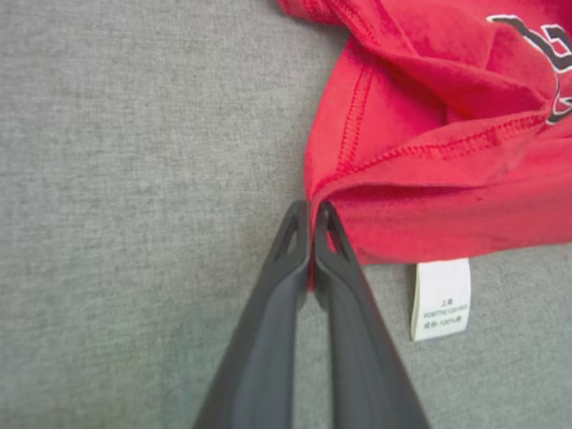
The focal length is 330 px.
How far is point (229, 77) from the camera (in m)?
0.14
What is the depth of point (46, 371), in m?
0.09
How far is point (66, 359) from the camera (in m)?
0.09
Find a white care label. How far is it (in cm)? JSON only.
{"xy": [442, 298], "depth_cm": 13.1}
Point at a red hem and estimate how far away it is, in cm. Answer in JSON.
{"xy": [410, 163], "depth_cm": 12.2}
